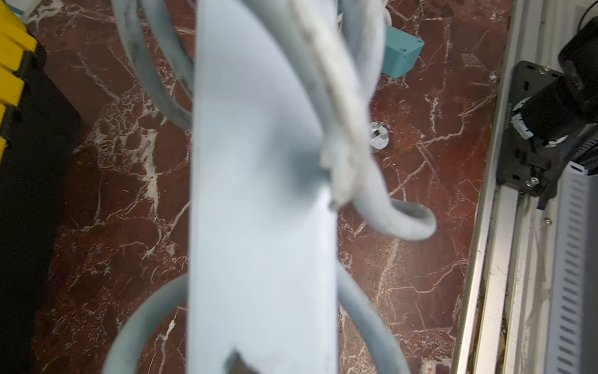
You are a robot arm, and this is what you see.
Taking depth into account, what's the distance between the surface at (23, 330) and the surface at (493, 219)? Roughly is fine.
57 cm
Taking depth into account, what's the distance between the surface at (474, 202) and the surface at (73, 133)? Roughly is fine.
53 cm
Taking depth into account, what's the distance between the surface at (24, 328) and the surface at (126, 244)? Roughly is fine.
12 cm
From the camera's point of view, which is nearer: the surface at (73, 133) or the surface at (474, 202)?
the surface at (73, 133)
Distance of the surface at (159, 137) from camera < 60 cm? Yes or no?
yes
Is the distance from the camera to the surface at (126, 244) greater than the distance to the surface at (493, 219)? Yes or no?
no
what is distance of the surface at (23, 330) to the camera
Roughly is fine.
25 cm
